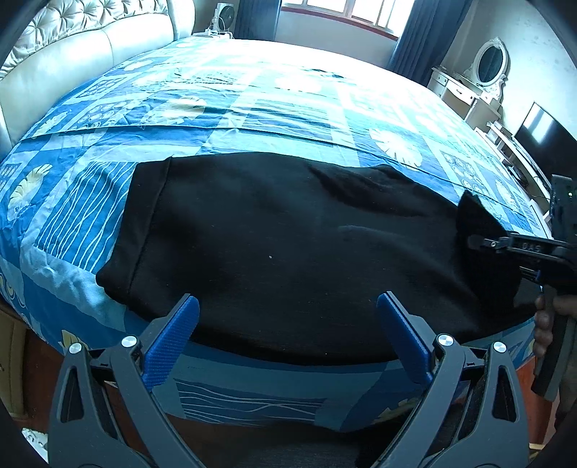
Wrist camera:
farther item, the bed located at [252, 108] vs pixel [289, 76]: pixel [289, 76]
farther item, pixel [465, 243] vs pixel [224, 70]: pixel [224, 70]
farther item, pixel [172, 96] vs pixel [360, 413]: pixel [172, 96]
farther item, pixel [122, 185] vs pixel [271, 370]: pixel [122, 185]
